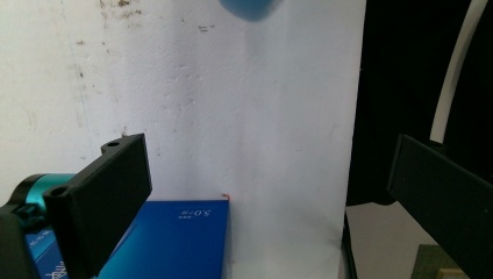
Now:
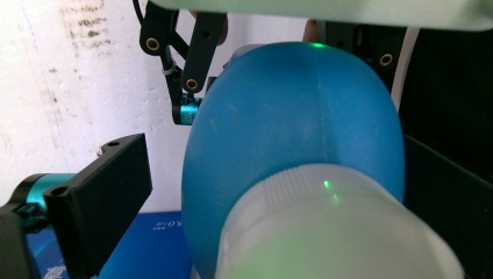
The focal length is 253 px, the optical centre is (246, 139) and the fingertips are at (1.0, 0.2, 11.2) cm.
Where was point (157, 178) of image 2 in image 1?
[183, 164]
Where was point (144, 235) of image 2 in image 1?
[169, 224]
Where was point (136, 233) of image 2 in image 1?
[160, 221]
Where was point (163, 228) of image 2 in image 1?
[189, 217]
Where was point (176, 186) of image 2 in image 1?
[203, 173]
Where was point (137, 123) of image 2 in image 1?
[165, 103]
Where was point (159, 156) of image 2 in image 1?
[187, 139]
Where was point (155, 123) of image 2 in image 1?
[184, 103]
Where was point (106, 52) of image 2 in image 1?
[136, 24]
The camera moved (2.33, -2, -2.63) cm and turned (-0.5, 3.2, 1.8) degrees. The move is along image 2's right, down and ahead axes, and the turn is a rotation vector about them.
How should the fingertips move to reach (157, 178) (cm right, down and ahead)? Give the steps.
In image 1: (183, 164)
Lens distortion: small
Corrected for the turn = (183, 164) rotated by (0.5, -3.2, -1.8) degrees = (169, 164)
Shift in y = 164 - 178 = -14 px
Pixels from centre = 164 - 139 = 25 px
Depth = (focal length · move down - pixels from centre · move ahead) / shift = (253 · (-2) - 25 · (-2.63)) / (-14) = (-506 - (-65.75)) / (-14) = -440.25 / (-14) = 31.4 cm
Right of the camera = (x - centre x) · depth / focal length = (157 - 246) · 31.4 / 253 = -11.0 cm
Down from the camera = (y - centre y) · depth / focal length = (178 - 139) · 31.4 / 253 = 4.8 cm
From the fingertips = (right, down, depth) - fingertips = (-11.0, 4.8, 31.4) - (1.0, 0.2, 11.2) = (-12.0, 4.6, 20.2) cm
Between the fingers? no
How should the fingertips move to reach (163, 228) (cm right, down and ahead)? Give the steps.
In image 1: (189, 217)
Lens distortion: small
Corrected for the turn = (189, 217) rotated by (0.5, -3.2, -1.8) degrees = (177, 218)
Shift in x = 177 - 163 = 14 px
Pixels from centre = 177 - 246 = -69 px
Depth = (focal length · move right - pixels from centre · move ahead) / shift = (253 · 2.33 - (-69) · (-2.63)) / 14 = (589.49 - 181.47) / 14 = 408.02 / 14 = 29.1 cm
Right of the camera = (x - centre x) · depth / focal length = (163 - 246) · 29.1 / 253 = -9.5 cm
Down from the camera = (y - centre y) · depth / focal length = (228 - 139) · 29.1 / 253 = 10.2 cm
From the fingertips = (right, down, depth) - fingertips = (-9.5, 10.2, 29.1) - (1.0, 0.2, 11.2) = (-10.5, 10.0, 17.9) cm
Between the fingers? no
